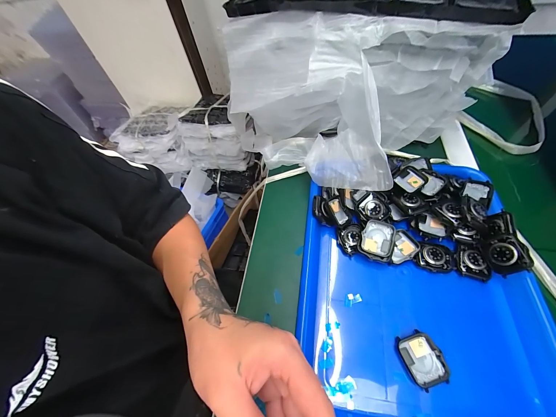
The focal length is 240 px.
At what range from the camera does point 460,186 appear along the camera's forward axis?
12.85 inches

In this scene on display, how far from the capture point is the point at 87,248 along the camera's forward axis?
209 mm

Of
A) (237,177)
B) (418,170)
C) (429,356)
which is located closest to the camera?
(429,356)

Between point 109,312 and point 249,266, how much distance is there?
163mm

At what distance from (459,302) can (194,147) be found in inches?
39.23

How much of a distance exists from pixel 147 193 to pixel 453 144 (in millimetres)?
477

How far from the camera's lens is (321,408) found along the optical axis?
143mm

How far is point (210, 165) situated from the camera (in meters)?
1.075

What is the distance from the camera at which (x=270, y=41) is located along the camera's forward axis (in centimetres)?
31.9

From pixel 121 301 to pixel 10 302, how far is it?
3.69 inches

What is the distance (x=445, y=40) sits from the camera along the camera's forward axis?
262 mm

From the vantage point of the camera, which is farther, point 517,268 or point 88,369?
point 517,268

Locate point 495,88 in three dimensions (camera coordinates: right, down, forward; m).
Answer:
(0.427, -0.237, 0.468)

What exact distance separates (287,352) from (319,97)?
0.299 metres

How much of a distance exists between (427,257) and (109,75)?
4.899 ft

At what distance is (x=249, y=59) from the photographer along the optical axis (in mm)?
340

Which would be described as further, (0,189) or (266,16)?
(266,16)

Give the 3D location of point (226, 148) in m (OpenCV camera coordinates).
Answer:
(-0.216, -0.251, 0.991)

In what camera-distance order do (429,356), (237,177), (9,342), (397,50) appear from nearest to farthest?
1. (9,342)
2. (429,356)
3. (397,50)
4. (237,177)

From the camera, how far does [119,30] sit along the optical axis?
1033mm

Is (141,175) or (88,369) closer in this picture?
(88,369)

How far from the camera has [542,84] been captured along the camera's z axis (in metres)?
0.651

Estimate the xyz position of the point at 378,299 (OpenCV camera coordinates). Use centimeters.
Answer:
(12.2, 11.1, 28.7)
